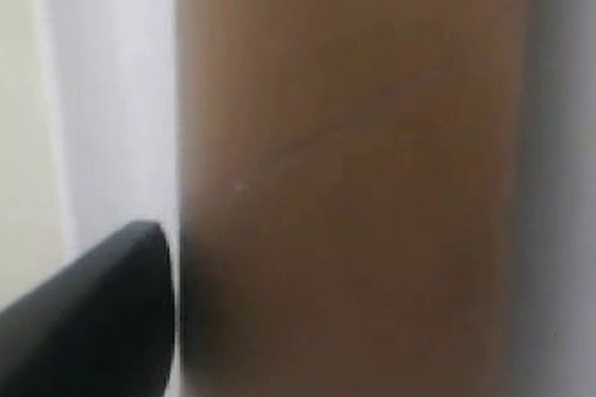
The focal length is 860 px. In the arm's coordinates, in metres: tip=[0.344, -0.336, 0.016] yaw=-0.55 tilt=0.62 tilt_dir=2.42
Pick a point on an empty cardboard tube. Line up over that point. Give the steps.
Empty cardboard tube: pixel (357, 56)
Where the gripper would land: (435, 316)
Gap right in the picture: about -0.004 m
Gap up in the picture: about 0.039 m
Picture right, in the arm's axes = (cos(yaw), sin(yaw)) = (cos(-0.55), sin(-0.55)) = (0.853, -0.523)
Picture up, in the arm's axes = (-sin(yaw), cos(yaw)) = (0.523, 0.853)
Move = gap right * picture right + gap up * picture up = -0.004 * (0.853, -0.523) + 0.039 * (0.523, 0.853) = (0.017, 0.035) m
Target = tip + move = (0.344, -0.336) + (0.017, 0.035) = (0.361, -0.301) m
Length of the move = sqrt(0.017^2 + 0.035^2) = 0.039 m
Lined up already (within 0.02 m)? 0.039 >= 0.02, so no
